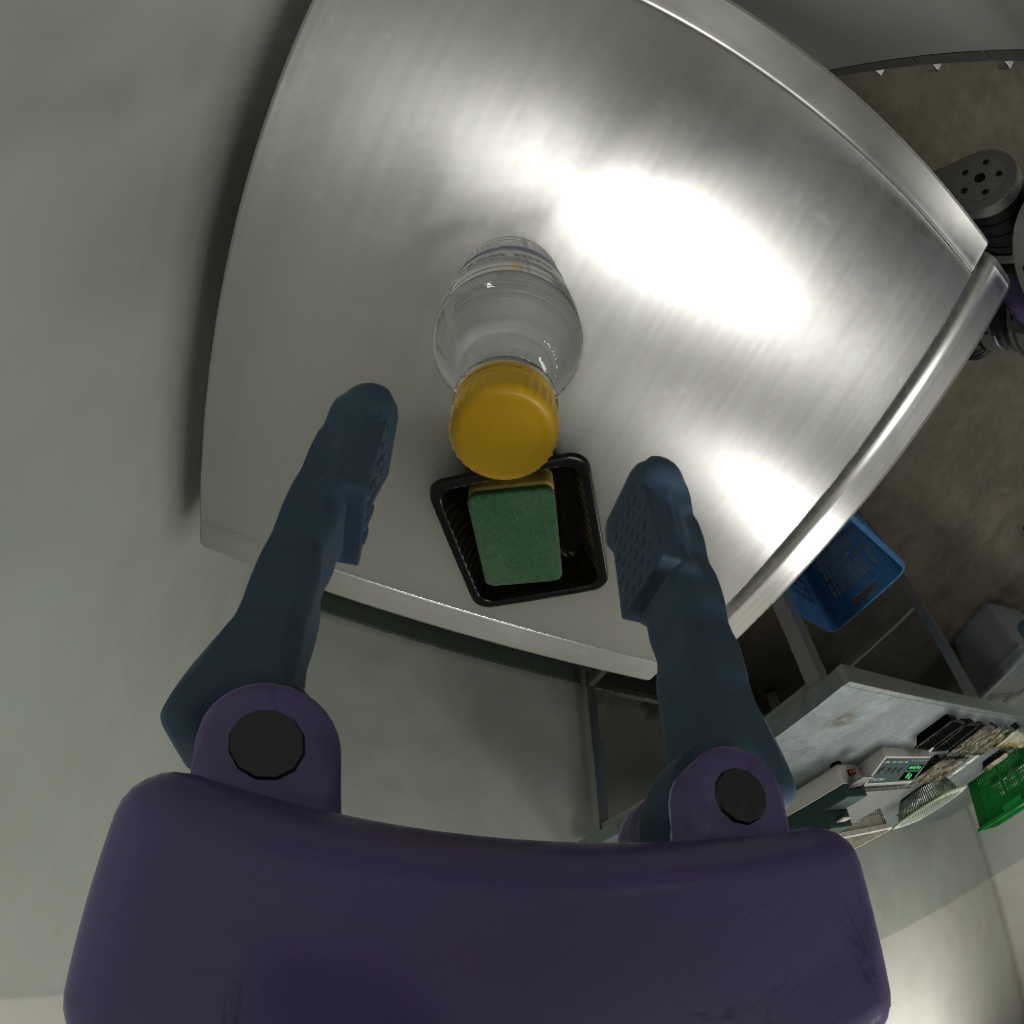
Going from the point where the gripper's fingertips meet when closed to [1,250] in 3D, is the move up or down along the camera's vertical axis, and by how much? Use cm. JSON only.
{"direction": "up", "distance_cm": 9.9}

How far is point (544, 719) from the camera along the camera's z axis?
172.1 centimetres

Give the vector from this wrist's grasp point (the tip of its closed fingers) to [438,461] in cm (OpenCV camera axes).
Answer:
(-5.7, -2.8, 26.2)

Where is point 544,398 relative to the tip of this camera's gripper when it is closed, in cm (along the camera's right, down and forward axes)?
(1.0, -1.9, 0.0)

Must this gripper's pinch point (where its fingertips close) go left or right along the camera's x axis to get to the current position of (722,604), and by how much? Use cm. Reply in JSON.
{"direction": "right", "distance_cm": 4.5}

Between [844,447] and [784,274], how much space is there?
172 millimetres

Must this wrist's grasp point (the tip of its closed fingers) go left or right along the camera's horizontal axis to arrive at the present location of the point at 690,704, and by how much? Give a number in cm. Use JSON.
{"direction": "right", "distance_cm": 3.3}

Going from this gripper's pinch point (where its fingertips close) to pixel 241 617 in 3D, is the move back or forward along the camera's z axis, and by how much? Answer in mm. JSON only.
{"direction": "back", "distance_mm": 70}

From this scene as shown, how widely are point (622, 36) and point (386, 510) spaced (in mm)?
400

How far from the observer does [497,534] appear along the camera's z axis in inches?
15.56

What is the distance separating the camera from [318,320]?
0.326 meters

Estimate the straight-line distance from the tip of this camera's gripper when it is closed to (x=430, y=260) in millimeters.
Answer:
233

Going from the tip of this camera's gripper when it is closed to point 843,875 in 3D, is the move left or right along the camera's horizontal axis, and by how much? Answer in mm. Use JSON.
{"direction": "right", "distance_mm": 40}

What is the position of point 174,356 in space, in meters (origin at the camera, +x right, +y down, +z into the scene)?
(-0.266, -0.123, 0.329)

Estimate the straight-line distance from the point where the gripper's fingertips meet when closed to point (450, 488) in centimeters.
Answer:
24.2

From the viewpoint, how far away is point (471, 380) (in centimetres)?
14.1

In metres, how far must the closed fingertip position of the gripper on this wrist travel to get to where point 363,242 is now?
0.249

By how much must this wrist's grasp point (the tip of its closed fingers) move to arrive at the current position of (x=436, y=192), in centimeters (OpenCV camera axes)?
(-4.7, -18.9, 14.0)

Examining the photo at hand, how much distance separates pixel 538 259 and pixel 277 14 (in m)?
0.276

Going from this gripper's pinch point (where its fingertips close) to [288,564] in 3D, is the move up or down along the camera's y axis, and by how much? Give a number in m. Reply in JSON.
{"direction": "down", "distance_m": 0.020}
